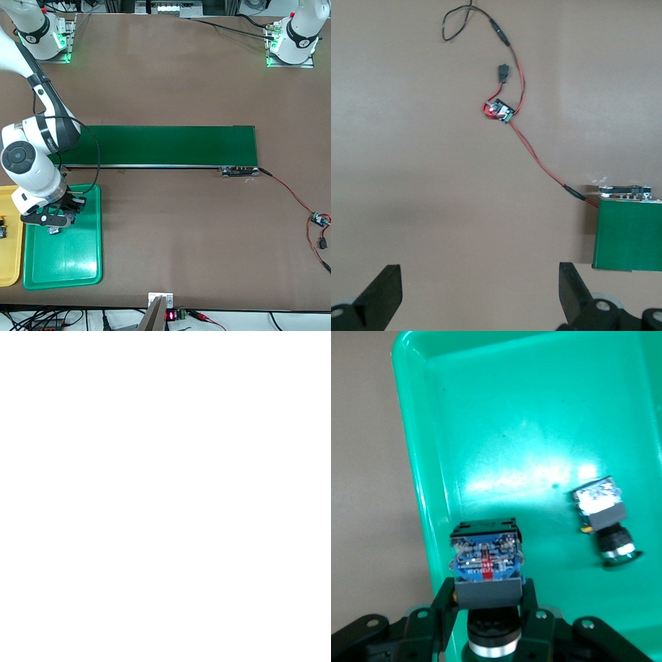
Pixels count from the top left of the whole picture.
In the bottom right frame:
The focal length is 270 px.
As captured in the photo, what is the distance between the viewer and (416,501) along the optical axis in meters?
0.242

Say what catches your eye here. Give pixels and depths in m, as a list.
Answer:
- green tray [513,414]: 0.260 m
- black-and-blue button [487,562]: 0.135 m

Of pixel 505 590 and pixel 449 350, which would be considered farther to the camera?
pixel 449 350

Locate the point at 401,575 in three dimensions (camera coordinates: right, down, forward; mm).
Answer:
(-95, 79, 268)

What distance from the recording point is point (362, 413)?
273mm

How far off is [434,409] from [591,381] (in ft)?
0.514

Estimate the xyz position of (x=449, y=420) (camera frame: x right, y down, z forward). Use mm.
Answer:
(-46, -74, 265)

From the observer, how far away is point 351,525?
0.273m

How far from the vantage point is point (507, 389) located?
0.261 meters

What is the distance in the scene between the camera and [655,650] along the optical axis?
8.94 inches

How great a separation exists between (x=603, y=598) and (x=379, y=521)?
0.233 m

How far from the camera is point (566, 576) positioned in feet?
0.837

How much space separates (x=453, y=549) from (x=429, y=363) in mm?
206

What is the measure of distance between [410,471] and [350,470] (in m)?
0.062

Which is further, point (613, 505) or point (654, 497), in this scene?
point (654, 497)

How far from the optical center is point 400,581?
0.268 m

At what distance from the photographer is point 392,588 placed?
26.9 cm

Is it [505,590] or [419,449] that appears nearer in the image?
[505,590]
